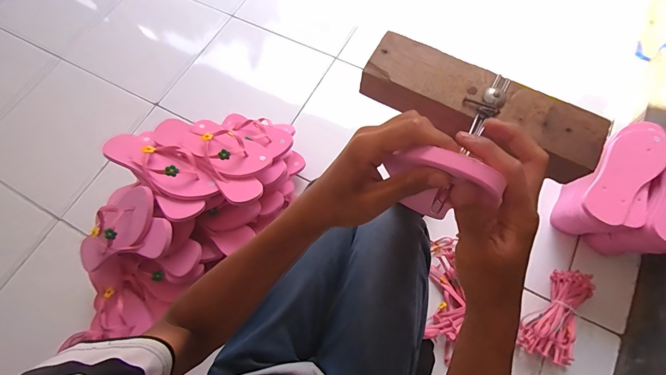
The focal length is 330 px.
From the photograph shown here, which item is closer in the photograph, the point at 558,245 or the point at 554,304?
the point at 554,304

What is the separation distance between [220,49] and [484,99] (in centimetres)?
102.7

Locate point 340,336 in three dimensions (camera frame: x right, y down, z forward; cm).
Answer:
(1.1, 21.3, 47.6)

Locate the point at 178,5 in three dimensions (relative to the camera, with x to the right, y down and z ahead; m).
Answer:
(-0.655, -0.772, 1.410)

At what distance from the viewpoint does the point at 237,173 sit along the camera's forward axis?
2.176 feet

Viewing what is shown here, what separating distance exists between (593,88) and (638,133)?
395 millimetres

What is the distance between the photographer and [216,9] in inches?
61.85

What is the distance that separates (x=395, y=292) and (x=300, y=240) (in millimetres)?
219

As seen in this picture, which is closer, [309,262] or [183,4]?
[309,262]

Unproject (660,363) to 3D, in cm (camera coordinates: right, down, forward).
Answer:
(60.1, 32.2, 61.0)

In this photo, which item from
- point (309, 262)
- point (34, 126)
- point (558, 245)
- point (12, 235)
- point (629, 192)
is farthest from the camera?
point (12, 235)

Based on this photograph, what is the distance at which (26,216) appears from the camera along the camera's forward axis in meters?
1.20

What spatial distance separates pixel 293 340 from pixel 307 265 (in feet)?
0.37

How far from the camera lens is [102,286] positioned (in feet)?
2.23

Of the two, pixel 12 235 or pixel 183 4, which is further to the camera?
pixel 183 4

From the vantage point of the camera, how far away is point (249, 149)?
2.262 feet

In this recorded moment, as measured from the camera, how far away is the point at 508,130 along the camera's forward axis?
0.27 m

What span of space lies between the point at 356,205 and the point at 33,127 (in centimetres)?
123.8

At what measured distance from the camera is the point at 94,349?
1.002 ft

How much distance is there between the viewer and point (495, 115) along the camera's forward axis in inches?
11.42

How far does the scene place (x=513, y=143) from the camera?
26.8cm

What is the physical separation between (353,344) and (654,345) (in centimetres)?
62.0

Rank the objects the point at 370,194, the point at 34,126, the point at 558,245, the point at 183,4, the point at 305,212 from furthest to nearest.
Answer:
1. the point at 183,4
2. the point at 34,126
3. the point at 558,245
4. the point at 305,212
5. the point at 370,194
